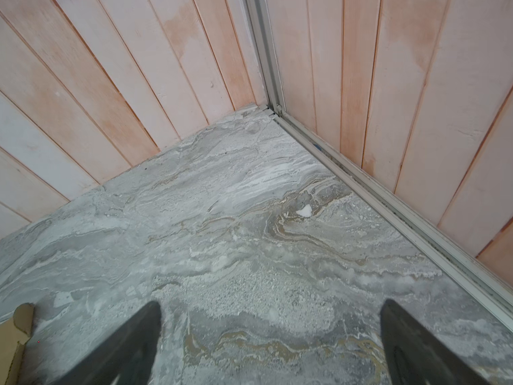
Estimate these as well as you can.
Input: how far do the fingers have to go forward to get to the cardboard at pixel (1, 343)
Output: 10.9 centimetres
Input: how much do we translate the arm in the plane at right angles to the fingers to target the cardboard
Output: left 33.3 centimetres and down 20.7 centimetres
